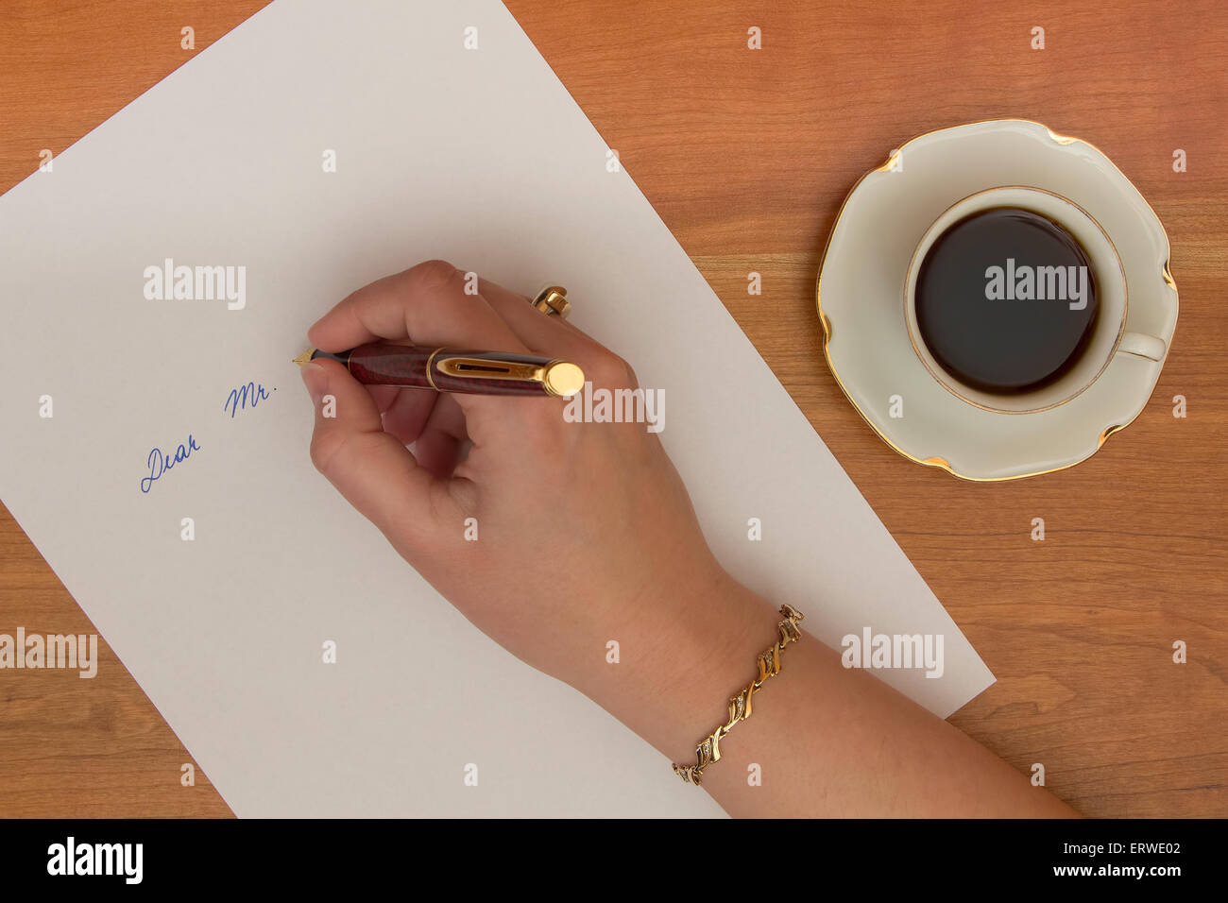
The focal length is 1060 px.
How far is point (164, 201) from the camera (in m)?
0.352
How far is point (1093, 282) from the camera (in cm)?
31.8
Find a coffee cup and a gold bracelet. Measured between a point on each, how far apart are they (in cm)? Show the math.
Coffee cup: at (1019, 301), depth ≈ 31.9 cm
Gold bracelet: at (743, 699), depth ≈ 33.0 cm
Gap in the image plane ≈ 14.7 cm
Depth gap = 33.0 - 31.9 = 1.1 cm
Total distance = sqrt(gap in the image plane^2 + depth gap^2) = sqrt(14.7^2 + 1.1^2) = 14.7 cm
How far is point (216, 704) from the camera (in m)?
0.357
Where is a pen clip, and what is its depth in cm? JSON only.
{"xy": [491, 368], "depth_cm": 26.9}
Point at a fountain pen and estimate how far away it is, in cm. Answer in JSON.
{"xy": [455, 368], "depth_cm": 27.8}
